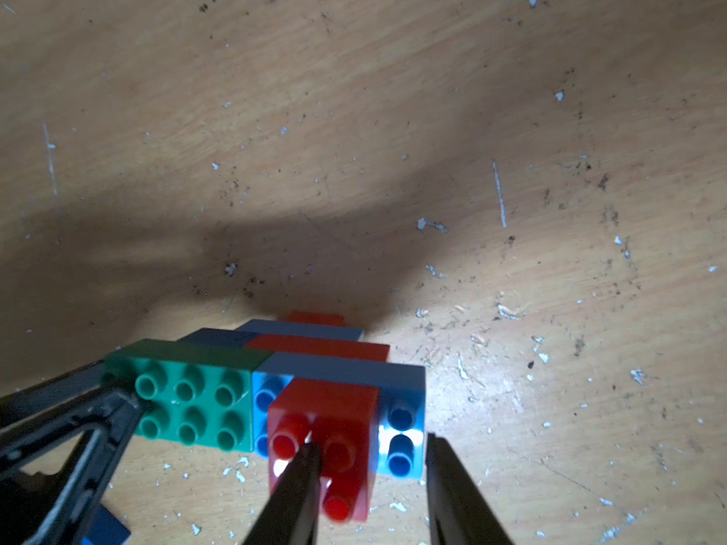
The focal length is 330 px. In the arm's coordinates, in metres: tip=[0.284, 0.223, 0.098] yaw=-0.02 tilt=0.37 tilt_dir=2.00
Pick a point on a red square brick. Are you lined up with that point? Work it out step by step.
Red square brick: pixel (328, 412)
Spot straight below the gripper: (367, 458)
Gap right in the image ≈ -0.010 m
Gap up in the image ≈ 0.014 m
Image right, in the arm's axes = (cos(yaw), sin(yaw)) = (cos(-0.02), sin(-0.02)) = (1.000, -0.020)
Image up, in the arm's axes = (-sin(yaw), cos(yaw)) = (0.020, 1.000)
Move = gap right × image right + gap up × image up = -0.010 × (1.000, -0.020) + 0.014 × (0.020, 1.000) = (-0.010, 0.014) m
Goal = tip + move = (0.284, 0.223) + (-0.010, 0.014) = (0.274, 0.237) m
Distance to move = √((-0.010)² + 0.014²) = 0.017 m
Lined up (within 0.02 m)? 0.017 < 0.02, so yes
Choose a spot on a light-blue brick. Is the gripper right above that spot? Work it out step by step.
Light-blue brick: pixel (402, 421)
Spot straight below the gripper: (367, 458)
Gap right in the image ≈ 0.010 m
Gap up in the image ≈ 0.003 m
Image right, in the arm's axes = (cos(yaw), sin(yaw)) = (cos(-0.02), sin(-0.02)) = (1.000, -0.020)
Image up, in the arm's axes = (-sin(yaw), cos(yaw)) = (0.020, 1.000)
Move = gap right × image right + gap up × image up = 0.010 × (1.000, -0.020) + 0.003 × (0.020, 1.000) = (0.010, 0.003) m
Goal = tip + move = (0.284, 0.223) + (0.010, 0.003) = (0.294, 0.226) m
Distance to move = √(0.010² + 0.003²) = 0.010 m
Lined up (within 0.02 m)? 0.010 < 0.02, so yes
